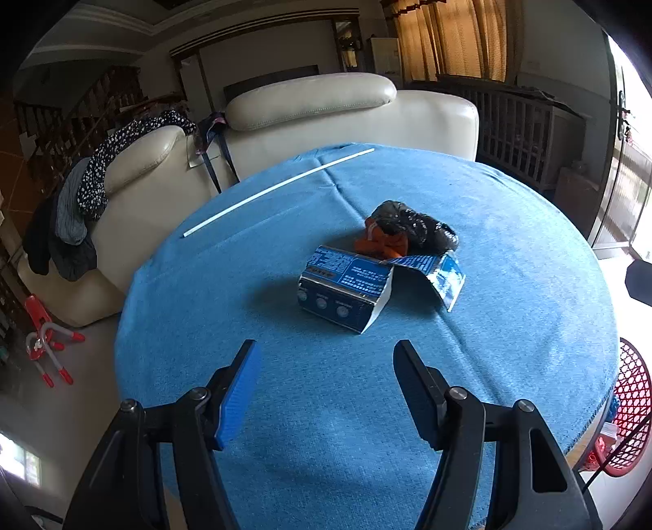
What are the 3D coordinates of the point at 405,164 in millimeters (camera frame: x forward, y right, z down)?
(551, 197, -284)

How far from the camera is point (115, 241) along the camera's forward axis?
0.715m

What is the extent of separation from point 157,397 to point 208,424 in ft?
0.745

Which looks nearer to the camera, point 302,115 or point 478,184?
point 478,184

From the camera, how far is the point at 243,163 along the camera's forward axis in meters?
0.676

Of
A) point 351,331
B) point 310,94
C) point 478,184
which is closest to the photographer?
point 351,331

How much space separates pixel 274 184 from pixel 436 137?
0.570 m

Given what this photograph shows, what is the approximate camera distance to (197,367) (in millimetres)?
236

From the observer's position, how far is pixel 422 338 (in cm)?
22.5

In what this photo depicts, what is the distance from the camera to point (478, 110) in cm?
153.7

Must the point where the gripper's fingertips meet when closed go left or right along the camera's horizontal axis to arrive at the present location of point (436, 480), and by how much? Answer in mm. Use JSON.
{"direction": "right", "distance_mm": 30}

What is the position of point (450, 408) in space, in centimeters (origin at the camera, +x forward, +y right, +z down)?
(6.9, 4.3, 4.4)

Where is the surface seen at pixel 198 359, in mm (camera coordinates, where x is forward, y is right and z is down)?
(244, -141, 89)

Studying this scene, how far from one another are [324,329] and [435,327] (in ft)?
0.370

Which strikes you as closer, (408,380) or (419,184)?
(408,380)

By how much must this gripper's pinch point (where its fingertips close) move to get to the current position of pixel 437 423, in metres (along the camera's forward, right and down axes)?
(-0.065, 0.036, 0.012)

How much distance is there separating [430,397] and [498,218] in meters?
0.404

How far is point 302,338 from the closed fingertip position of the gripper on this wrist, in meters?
0.123

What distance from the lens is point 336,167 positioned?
585 mm

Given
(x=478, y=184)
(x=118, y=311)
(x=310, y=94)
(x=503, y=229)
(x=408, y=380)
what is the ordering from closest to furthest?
(x=408, y=380) → (x=503, y=229) → (x=478, y=184) → (x=310, y=94) → (x=118, y=311)

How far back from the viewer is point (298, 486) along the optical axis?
0.475ft

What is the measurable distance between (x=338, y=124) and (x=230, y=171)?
0.360m

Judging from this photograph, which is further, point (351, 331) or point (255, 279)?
point (255, 279)

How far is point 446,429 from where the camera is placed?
63 mm

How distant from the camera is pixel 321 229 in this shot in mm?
387

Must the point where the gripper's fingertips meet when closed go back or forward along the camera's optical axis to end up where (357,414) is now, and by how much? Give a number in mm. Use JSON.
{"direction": "forward", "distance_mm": 54}

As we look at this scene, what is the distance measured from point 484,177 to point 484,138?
6.177 feet
